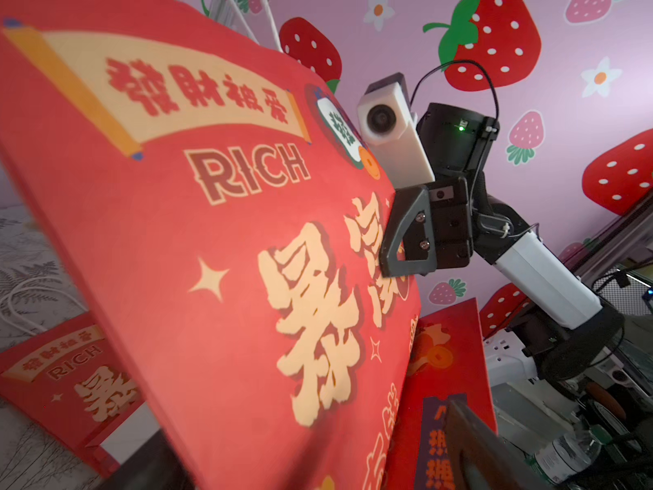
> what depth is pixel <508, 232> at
Pixel <508, 232> is at a depth of 29.4 cm.
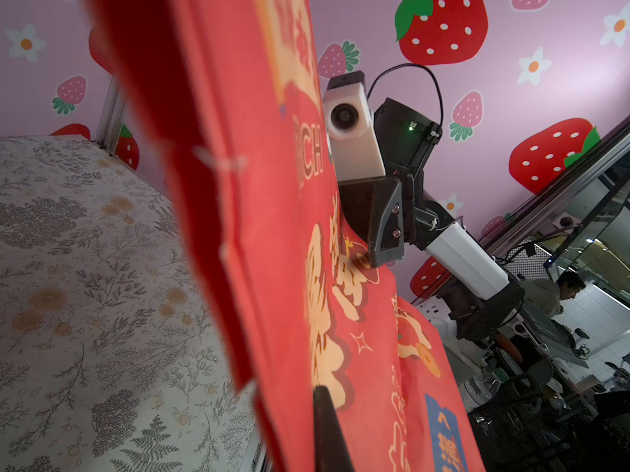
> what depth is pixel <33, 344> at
Pixel <33, 344> is at a depth of 34.3 cm.
